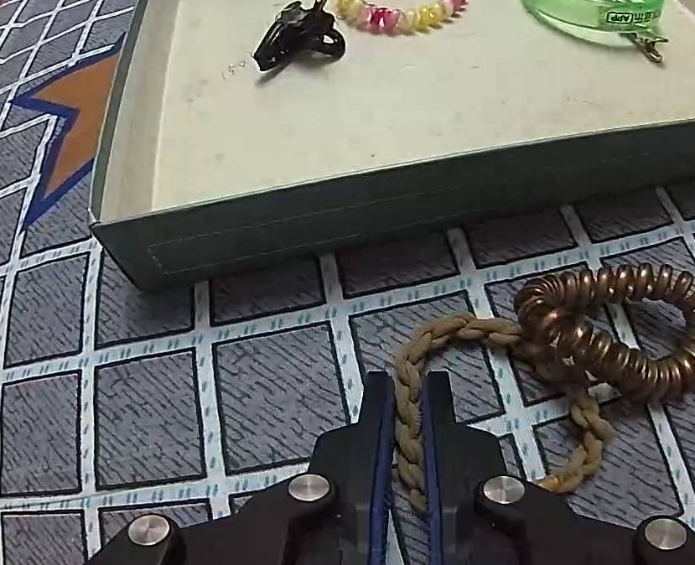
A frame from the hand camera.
### From this vantage point, how far off is the point at <418, 363>, in m?
0.133 m

### What is the distance between the camera and the tray located at <128, 261>, in m?
0.136 m

### Compared with the point at <490, 335>, is the black clip located at <298, 38> closer to the camera?
no

### Which one is deeper in the image, the point at <254, 461> or the point at <191, 313>?
the point at <191, 313>

### How far is the point at <682, 266> from where the picture was taken, in m?
0.140 m

### Looking from the camera, how much further away is the point at <176, 480> than the point at <556, 497>, in m?
0.050 m

